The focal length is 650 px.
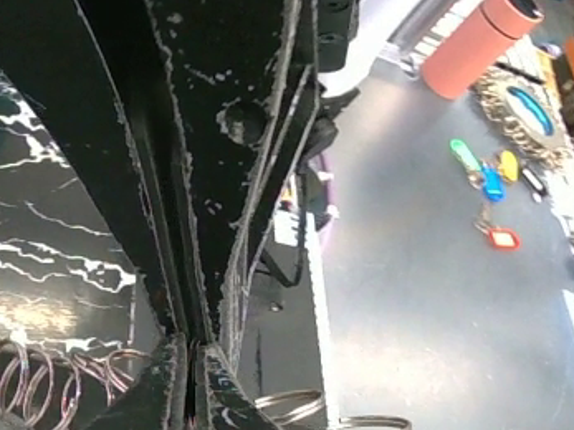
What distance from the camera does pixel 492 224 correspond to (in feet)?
2.504

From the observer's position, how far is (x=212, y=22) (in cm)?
8.8

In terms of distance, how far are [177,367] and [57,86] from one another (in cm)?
5.3

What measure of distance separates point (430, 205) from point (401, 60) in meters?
0.231

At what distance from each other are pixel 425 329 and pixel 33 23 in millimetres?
564

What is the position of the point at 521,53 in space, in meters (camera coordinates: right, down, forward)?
(0.353, -0.243, 1.056)

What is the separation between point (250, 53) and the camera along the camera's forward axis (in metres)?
0.094

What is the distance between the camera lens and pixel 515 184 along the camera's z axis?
0.836 metres

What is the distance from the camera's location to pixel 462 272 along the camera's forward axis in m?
0.687

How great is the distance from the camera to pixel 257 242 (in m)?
0.159

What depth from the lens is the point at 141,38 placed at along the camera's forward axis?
0.107 m

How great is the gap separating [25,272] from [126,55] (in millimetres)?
370

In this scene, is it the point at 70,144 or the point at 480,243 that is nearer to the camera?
the point at 70,144

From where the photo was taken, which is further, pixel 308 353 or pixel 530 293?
pixel 530 293

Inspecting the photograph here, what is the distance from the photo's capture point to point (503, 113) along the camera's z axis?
893 millimetres

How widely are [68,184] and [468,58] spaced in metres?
0.532

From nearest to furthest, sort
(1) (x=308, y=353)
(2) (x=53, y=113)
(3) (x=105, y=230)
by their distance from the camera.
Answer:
(2) (x=53, y=113), (3) (x=105, y=230), (1) (x=308, y=353)

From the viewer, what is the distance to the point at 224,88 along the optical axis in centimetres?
10.0

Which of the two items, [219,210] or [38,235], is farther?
[38,235]

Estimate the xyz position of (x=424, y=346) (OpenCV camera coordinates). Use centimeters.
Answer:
(12.4, 12.1, 60.0)

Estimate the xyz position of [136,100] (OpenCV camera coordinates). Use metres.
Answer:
(-0.026, -0.020, 0.110)

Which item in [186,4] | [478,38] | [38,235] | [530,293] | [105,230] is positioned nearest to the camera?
[186,4]
